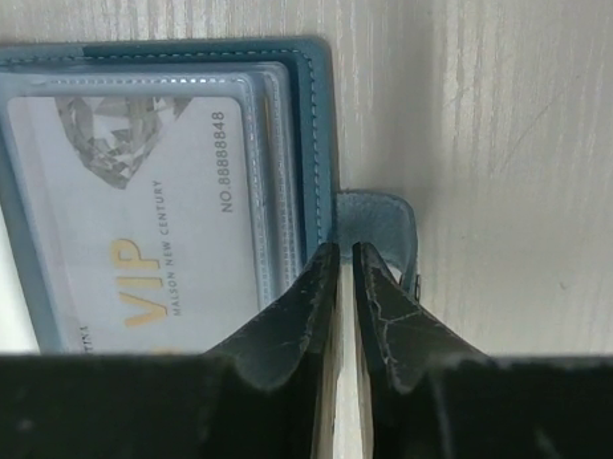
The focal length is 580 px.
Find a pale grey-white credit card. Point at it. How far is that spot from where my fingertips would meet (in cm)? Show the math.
Where the fingertips would meet: at (343, 253), depth ≈ 15.0 cm
Pale grey-white credit card: at (132, 161), depth ≈ 13.4 cm
Ahead = object depth − fingertip depth = 13.4 − 15.0 = -1.6 cm
Right of the fingertips ≈ -4.9 cm
Down from the fingertips ≈ -2.3 cm
Straight-line distance = √(ahead² + right² + down²) = √((-1.6)² + (-4.9)² + (-2.3)²) = 5.6 cm
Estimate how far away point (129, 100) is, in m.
0.128
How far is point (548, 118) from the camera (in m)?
0.145
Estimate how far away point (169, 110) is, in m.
0.129
